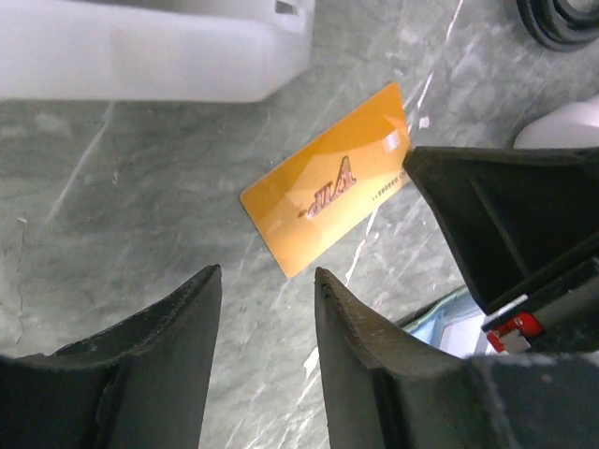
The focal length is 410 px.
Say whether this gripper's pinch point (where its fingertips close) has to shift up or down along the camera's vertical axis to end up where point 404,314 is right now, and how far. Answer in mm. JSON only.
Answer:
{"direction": "down", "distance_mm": 40}

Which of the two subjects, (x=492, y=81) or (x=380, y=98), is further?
(x=492, y=81)

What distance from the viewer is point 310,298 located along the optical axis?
0.672 feet

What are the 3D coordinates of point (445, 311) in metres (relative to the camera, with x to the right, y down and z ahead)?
(0.099, 0.060, 0.278)

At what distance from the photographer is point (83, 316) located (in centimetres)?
14.1

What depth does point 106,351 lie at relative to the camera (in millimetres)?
71

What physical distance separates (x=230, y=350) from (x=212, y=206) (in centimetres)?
7.6

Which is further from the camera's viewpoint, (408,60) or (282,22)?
(408,60)

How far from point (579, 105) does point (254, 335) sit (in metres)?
0.23

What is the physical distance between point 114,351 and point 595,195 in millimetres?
143

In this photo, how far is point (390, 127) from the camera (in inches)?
7.29

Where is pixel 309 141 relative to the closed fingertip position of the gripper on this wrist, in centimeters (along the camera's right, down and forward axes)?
(1.6, -5.2, 1.5)

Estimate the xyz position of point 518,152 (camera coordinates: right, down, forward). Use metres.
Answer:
(0.080, -0.027, 0.150)

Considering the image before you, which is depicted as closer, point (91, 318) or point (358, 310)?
point (358, 310)

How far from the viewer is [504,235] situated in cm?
15.2

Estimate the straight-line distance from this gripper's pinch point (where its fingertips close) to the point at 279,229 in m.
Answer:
0.03

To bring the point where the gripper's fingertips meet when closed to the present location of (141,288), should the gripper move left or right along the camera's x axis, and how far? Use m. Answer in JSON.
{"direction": "left", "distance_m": 0.047}

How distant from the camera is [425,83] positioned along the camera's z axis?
18.7 cm

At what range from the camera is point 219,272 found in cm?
13.8

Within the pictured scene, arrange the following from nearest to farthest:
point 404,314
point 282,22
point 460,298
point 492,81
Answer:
point 282,22
point 492,81
point 404,314
point 460,298

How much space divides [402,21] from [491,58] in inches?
2.67

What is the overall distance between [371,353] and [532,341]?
89mm

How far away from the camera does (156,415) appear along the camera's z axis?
2.79 inches

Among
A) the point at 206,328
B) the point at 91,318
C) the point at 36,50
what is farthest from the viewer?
the point at 91,318

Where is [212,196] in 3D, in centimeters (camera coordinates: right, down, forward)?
(-3.2, -1.0, 15.0)

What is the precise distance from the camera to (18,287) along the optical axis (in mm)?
124

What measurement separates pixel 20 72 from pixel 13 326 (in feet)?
0.40
